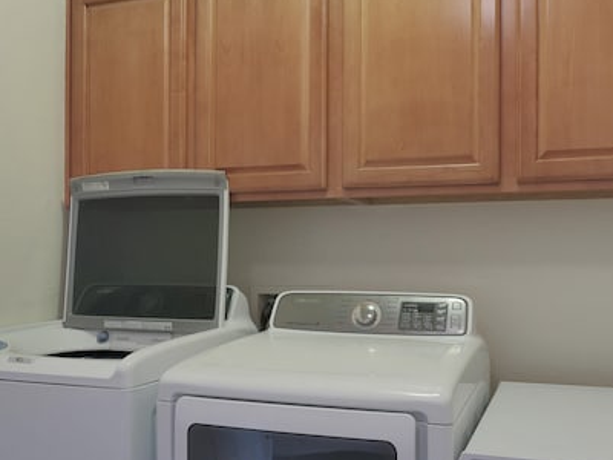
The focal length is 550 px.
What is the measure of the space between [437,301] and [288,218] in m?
0.71

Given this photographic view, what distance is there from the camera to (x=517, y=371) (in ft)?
5.76

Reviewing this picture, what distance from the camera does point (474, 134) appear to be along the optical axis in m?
1.52

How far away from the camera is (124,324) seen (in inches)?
70.6

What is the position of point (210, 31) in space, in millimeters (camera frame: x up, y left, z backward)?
(640, 306, -1832)

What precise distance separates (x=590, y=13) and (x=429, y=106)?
0.47m

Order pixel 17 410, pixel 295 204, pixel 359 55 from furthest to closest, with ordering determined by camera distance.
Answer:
1. pixel 295 204
2. pixel 359 55
3. pixel 17 410

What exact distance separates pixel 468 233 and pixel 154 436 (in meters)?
1.14

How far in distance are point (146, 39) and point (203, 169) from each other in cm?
49

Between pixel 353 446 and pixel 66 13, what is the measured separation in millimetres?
1775

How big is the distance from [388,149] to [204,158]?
2.00 ft

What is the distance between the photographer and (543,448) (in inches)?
40.7

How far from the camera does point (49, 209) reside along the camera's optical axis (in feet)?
6.43

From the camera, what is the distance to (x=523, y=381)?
5.72 feet

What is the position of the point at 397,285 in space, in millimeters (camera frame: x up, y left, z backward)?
(-197, -322, -1923)

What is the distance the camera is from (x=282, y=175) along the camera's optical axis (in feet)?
5.70

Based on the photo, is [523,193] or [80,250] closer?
[523,193]

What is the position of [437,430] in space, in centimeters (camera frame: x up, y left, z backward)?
(-38, -25, -104)

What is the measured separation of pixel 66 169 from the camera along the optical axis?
2.01m

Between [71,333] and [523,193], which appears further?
[71,333]

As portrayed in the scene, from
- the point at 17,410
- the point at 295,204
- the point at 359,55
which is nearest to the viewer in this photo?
the point at 17,410

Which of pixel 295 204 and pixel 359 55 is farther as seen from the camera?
pixel 295 204

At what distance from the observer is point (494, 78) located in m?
1.50
